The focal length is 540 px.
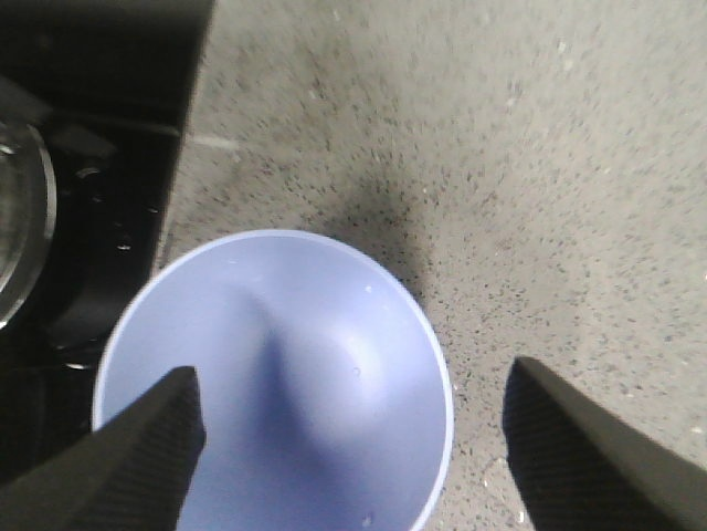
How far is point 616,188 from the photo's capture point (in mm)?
286

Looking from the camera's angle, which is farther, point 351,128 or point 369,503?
point 351,128

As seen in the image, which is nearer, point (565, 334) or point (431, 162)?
point (565, 334)

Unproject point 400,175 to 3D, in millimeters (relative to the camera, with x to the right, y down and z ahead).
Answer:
(24, -44, 301)

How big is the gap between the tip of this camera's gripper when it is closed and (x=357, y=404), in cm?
16.5

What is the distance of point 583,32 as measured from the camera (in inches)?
11.84

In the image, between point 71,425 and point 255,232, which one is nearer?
point 255,232

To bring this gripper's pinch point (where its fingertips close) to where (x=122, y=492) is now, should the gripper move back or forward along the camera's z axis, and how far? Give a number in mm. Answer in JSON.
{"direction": "back", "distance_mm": 39}

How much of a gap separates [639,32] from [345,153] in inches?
6.80

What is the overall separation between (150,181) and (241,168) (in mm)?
53

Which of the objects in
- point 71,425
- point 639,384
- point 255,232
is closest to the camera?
point 255,232

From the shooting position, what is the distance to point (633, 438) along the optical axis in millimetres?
83

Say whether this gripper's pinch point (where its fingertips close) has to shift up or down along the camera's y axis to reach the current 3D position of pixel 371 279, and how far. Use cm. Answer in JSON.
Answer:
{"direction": "up", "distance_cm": 2.1}

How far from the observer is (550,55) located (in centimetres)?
30.1

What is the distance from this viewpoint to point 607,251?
28.1cm

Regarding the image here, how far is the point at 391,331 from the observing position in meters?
0.25

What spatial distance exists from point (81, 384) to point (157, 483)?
246mm

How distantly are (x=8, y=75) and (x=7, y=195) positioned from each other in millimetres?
81

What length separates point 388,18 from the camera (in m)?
0.32

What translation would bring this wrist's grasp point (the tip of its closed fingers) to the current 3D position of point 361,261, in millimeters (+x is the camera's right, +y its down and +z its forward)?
(1, -29, 107)

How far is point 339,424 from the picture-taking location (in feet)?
0.90

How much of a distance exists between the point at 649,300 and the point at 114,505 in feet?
0.89

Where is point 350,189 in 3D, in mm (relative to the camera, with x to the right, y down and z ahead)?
(-4, -36, 303)

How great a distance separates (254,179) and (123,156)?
0.08 metres

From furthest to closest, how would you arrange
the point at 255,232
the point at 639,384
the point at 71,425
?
1. the point at 71,425
2. the point at 639,384
3. the point at 255,232

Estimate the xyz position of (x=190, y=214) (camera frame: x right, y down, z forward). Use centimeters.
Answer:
(-9.6, -2.3, 31.3)

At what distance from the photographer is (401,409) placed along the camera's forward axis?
0.25 metres
